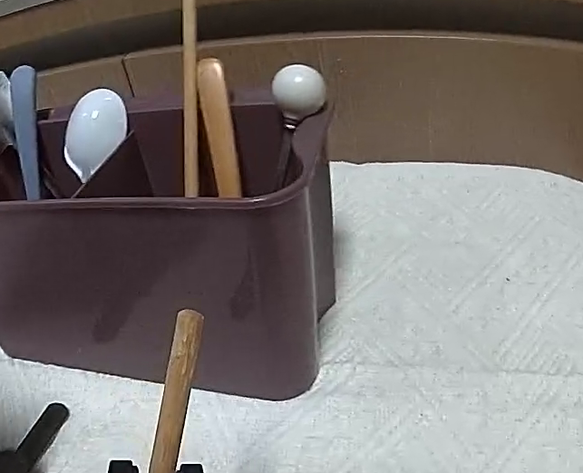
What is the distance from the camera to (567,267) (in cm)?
28.2

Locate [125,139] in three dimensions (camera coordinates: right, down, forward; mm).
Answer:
(-74, -46, 247)

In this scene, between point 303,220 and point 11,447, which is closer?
point 303,220

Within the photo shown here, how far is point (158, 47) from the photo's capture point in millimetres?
365

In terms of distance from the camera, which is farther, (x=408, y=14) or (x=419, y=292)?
(x=408, y=14)

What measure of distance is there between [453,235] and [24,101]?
0.787 feet

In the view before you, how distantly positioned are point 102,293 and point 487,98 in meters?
0.261

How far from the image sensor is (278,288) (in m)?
0.197

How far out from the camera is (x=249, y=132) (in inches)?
9.46

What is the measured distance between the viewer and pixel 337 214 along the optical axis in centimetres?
33.6

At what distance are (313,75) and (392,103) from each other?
15.3cm

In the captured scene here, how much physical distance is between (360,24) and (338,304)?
178 millimetres

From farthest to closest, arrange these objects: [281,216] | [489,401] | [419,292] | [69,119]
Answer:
[419,292] > [69,119] > [489,401] > [281,216]

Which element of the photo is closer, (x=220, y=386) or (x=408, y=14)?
(x=220, y=386)

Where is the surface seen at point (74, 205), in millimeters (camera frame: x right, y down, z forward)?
(-75, -12, 185)

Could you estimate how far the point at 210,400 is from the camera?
0.239m

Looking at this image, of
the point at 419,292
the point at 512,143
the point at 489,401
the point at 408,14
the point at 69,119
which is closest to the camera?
the point at 489,401

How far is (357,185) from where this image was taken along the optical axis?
356 millimetres

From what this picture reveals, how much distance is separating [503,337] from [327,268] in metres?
0.091

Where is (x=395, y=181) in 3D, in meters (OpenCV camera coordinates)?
(0.068, -0.036, 0.356)

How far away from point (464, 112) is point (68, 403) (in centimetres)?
29.0

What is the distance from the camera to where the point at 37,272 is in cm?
21.7

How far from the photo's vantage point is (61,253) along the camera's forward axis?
20.4 cm
